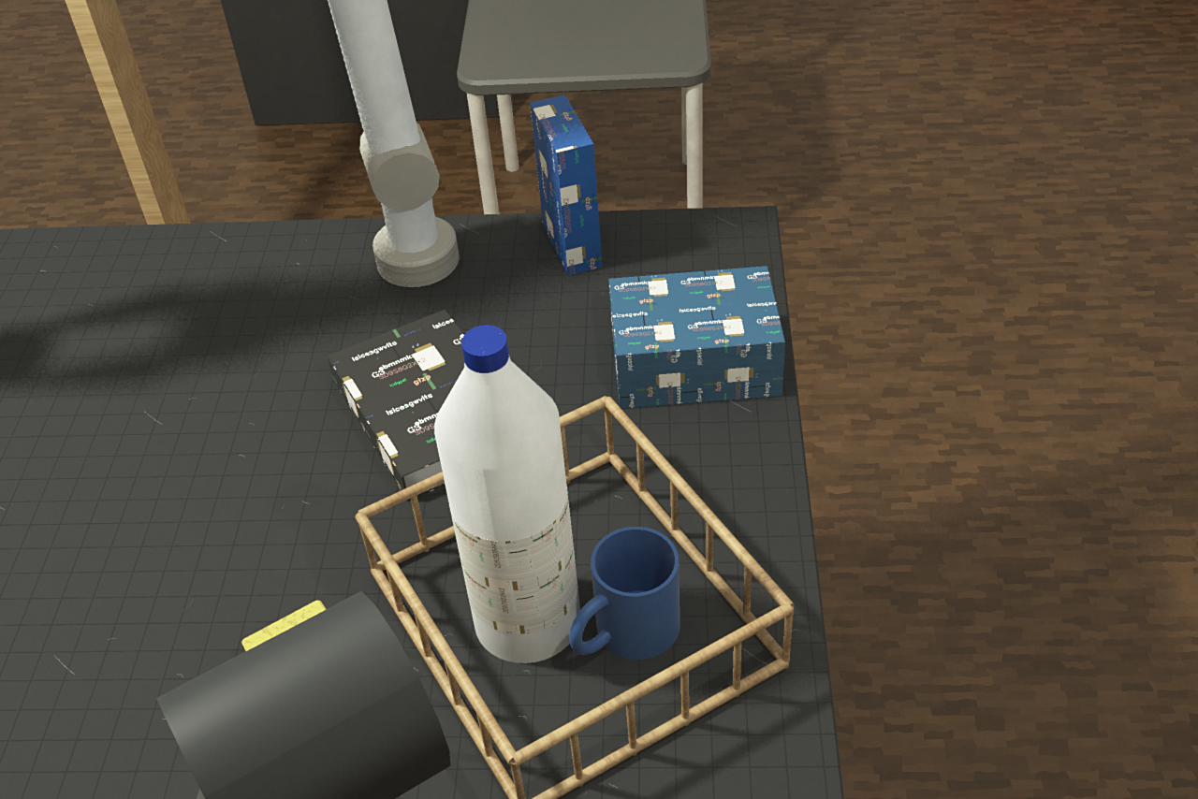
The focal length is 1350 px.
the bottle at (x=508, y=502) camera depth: 3.1 ft
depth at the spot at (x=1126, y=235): 8.6 ft
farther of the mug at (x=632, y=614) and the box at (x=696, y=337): the box
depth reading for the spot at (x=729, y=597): 3.6 ft
